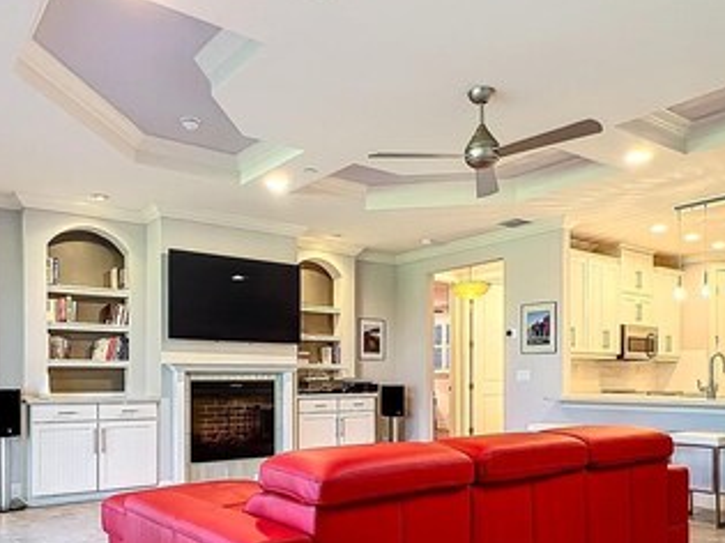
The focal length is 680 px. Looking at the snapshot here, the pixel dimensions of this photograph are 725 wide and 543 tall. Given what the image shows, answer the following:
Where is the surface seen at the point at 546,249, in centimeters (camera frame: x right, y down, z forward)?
(180, -17, 689)

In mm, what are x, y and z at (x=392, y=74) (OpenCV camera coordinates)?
(138, -931, 3525)

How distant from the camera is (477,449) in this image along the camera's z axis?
2.60 metres

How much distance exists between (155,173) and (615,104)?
323 cm

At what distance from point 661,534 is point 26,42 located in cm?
387

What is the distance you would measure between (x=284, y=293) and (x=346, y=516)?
4.86 m

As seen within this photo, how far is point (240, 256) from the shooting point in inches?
263

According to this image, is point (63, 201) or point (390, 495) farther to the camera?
point (63, 201)

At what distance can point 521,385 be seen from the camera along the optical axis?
6.95 meters

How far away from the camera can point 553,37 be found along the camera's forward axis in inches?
124

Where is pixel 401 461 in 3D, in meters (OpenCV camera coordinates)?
(0.13, 0.66, 2.29)

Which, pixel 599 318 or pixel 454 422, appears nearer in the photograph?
pixel 599 318

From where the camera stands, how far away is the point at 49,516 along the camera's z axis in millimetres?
4937

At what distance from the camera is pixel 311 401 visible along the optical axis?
717 cm

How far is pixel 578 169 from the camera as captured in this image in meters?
5.67

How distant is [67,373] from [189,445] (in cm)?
132

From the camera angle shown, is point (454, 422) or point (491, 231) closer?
point (491, 231)

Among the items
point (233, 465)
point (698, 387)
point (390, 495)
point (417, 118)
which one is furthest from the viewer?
point (698, 387)

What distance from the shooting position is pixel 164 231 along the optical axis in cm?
627

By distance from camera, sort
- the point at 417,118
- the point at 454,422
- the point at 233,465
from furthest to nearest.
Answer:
the point at 454,422 → the point at 233,465 → the point at 417,118

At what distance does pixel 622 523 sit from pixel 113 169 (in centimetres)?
414

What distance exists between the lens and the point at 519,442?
275 cm

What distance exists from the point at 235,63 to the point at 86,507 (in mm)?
3786
